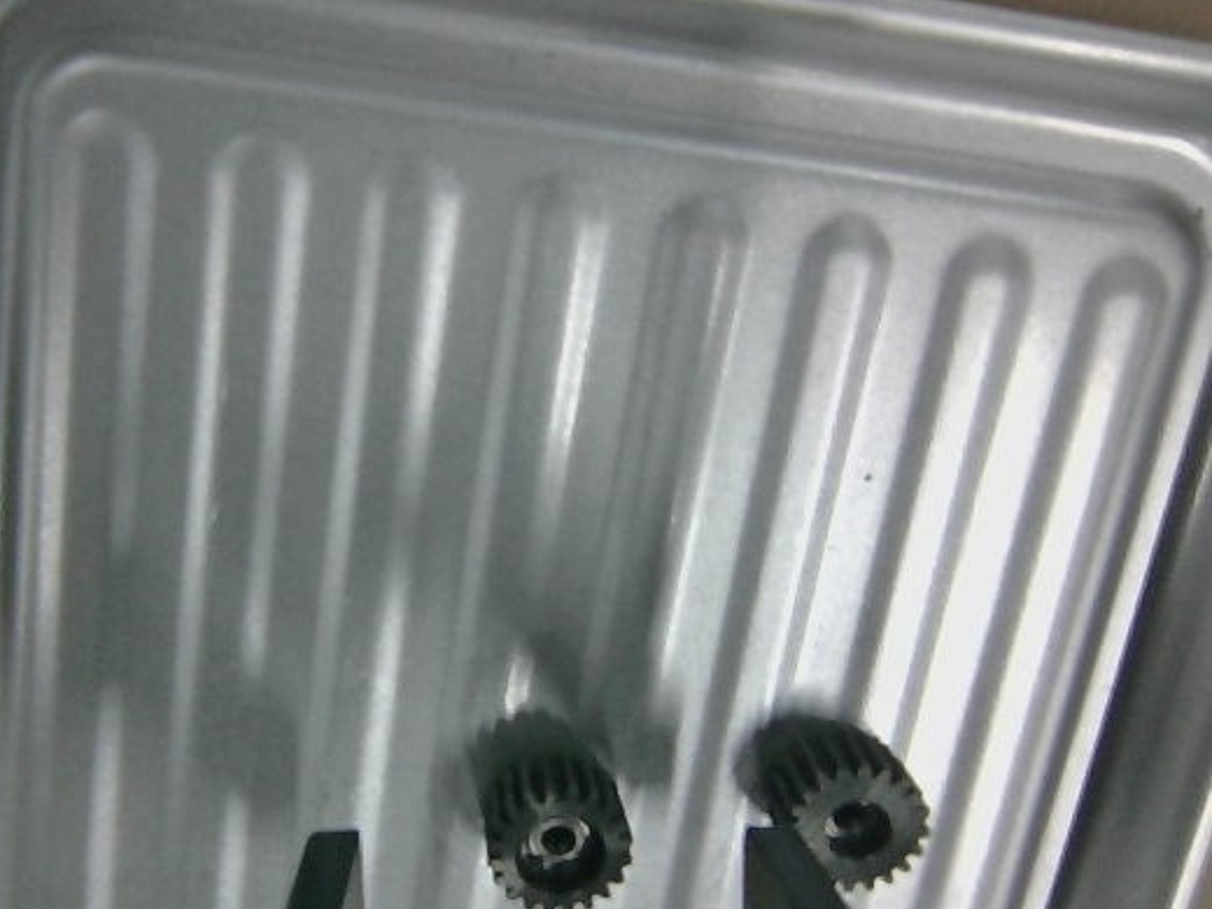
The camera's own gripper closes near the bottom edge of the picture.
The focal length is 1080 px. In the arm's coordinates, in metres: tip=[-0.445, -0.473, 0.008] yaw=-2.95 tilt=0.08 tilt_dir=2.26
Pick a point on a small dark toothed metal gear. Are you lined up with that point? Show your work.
Small dark toothed metal gear: at (553, 842)
Spot straight below the gripper: (550, 886)
Offset right in the picture ≈ 0.001 m
Offset up in the picture ≈ 0.005 m
Picture right, in the arm's axes = (cos(yaw), sin(yaw)) = (cos(-2.95), sin(-2.95)) = (-0.982, -0.190)
Picture up, in the arm's axes = (-sin(yaw), cos(yaw)) = (0.190, -0.982)
Move = offset right · picture right + offset up · picture up = 0.001 · (-0.982, -0.190) + 0.005 · (0.190, -0.982) = (0.000, -0.005) m
Goal = tip + move = (-0.445, -0.473) + (0.000, -0.005) = (-0.445, -0.478) m
Distance to move = √(0.000² + (-0.005)²) = 0.005 m
Lined up (within 0.02 m)? 0.005 < 0.02, so yes
